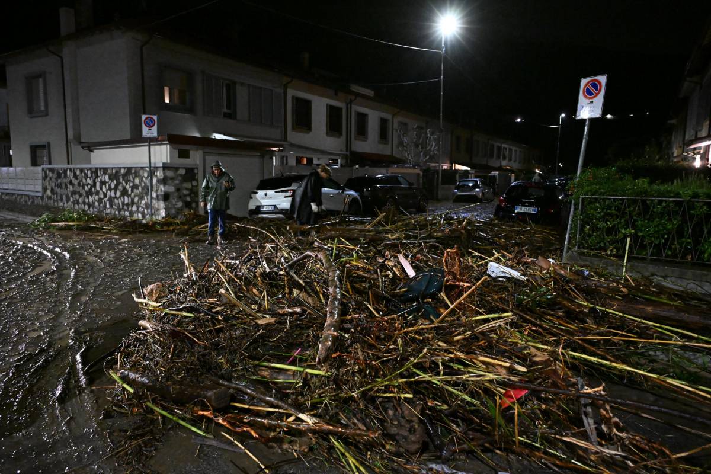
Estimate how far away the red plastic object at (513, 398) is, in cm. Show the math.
Edges: (501, 407), (527, 389)
True span ≈ 22.5 cm
Span in pixels = √((527 - 501)² + (407 - 389)²) = 32 px
Focal length ≈ 450 px
Depth = focal length · true span / span in pixels = 450 · 22.5 / 32 = 316.4 cm
